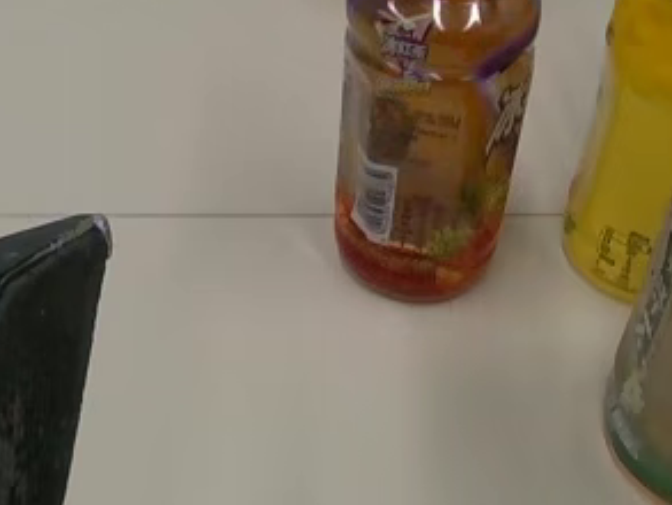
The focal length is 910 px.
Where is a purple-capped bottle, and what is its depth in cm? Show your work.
Pixel: (443, 8)
Edge pixels: (345, 69), (528, 81)
Size in pixels = √((528 − 345)² + (81 − 69)²) = 183 px
True size ≈ 5.8 cm
Distance = focal length × true size ÷ size in pixels = 910 × 5.8 ÷ 183 = 28.8 cm
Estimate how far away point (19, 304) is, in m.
0.076
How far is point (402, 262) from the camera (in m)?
0.317
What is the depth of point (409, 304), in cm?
33.0
